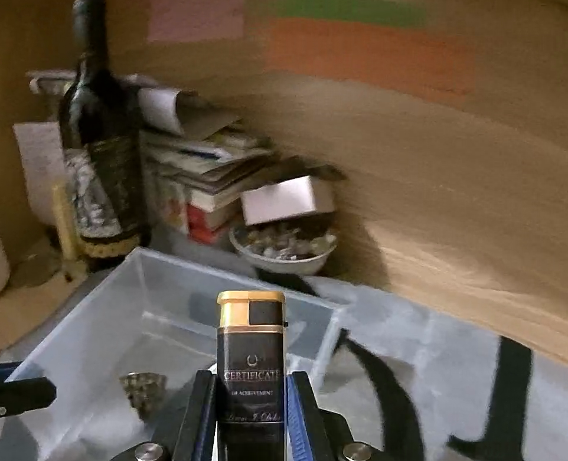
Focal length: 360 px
How far back from the lens is the mat located at (522, 406)? Give it in millimetres.
Approx. 246 millimetres
Compare the depth of pixel (26, 419) and pixel (121, 167). Which is farther?
Pixel (121, 167)
Determine the distance from the bin located at (116, 310) to the mat located at (522, 406). Give it in millimetres.
Approx. 358 millimetres
please estimate depth for pixel (421, 19)
Give it in millimetres.
Approx. 281 millimetres
